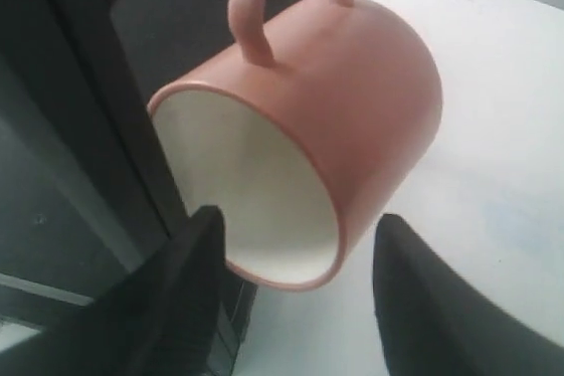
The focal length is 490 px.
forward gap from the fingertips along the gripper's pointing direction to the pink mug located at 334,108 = 0.046 metres
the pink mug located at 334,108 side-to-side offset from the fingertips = 0.011 metres right
